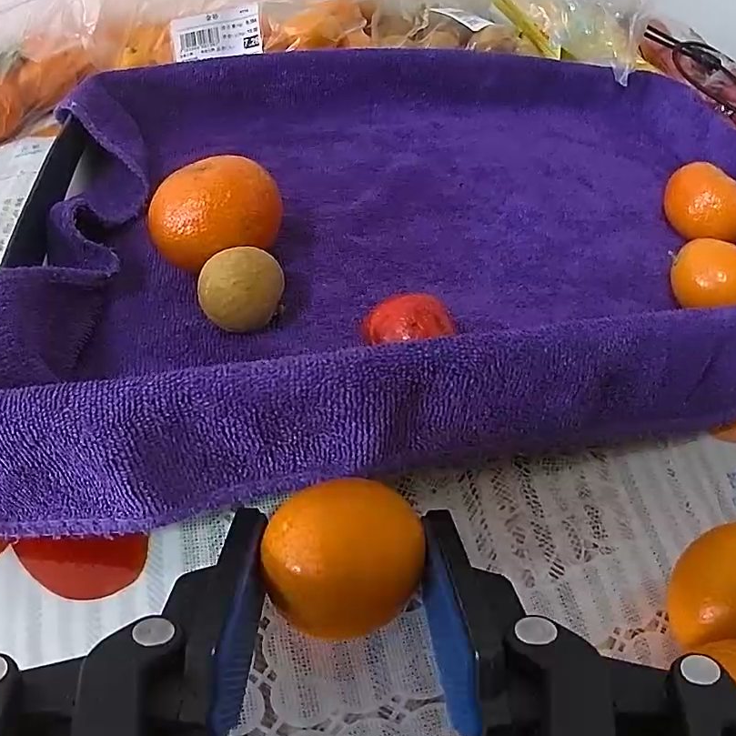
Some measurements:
Does a leftward nudge carry the purple-towel tray at (206, 417) toward the centre or away from the centre of the image?
A: away from the centre
B: toward the centre
A
In the camera's view, should the gripper head right or left to get from the small red fruit at (408, 318) to the brownish longan-like fruit at (240, 289)?
A: right
B: left
B
Which word wrongly describes where the small red fruit at (408, 318) is relative to the brownish longan-like fruit at (240, 289), right or left?
A: left
B: right
A
If x were measured leftward from the right edge, which of the purple-towel tray at (206, 417) and the image centre would have the higher x, the centre or the object?
A: the object
B: the centre
A
